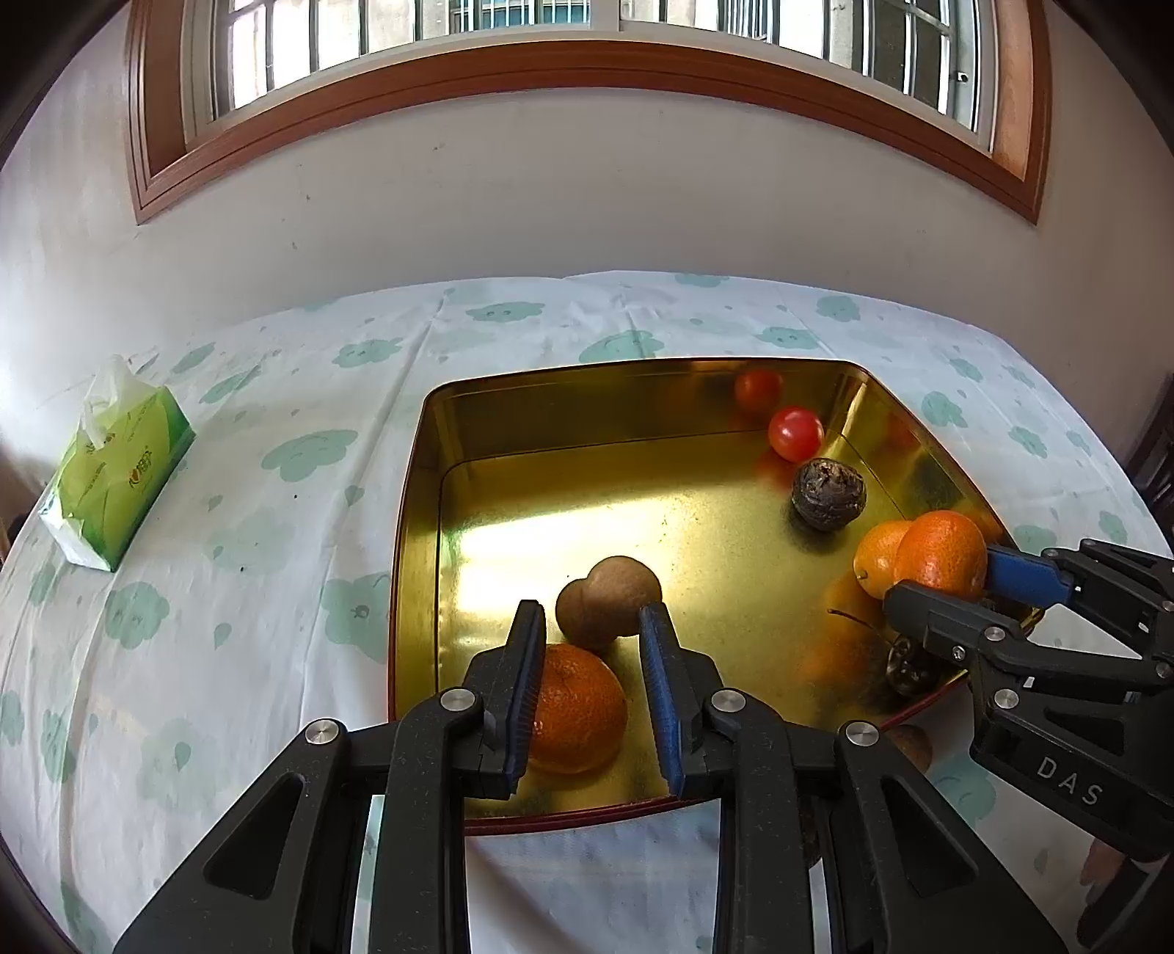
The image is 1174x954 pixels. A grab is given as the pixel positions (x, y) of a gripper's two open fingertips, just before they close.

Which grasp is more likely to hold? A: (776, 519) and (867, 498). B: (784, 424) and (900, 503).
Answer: A

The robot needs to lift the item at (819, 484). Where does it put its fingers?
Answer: [[785, 467], [864, 542]]

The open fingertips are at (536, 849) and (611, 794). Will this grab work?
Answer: No

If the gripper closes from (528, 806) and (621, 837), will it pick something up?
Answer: No

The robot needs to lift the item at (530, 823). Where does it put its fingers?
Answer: [[567, 779], [581, 866]]

